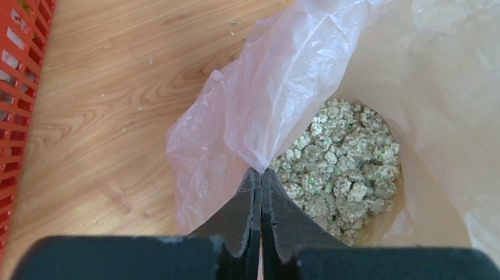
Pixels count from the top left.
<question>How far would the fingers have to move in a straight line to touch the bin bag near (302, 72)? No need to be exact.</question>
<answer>That's about 0.05 m.</answer>
